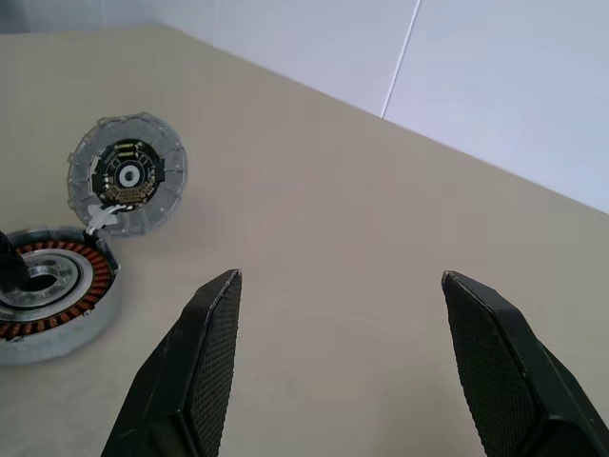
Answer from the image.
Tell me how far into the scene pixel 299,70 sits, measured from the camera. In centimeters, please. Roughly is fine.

64

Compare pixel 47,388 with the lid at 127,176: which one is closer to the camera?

pixel 47,388

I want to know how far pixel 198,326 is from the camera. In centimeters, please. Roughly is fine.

8

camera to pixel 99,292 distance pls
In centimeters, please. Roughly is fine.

22

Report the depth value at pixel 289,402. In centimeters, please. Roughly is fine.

21

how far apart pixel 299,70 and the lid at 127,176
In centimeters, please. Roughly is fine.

47

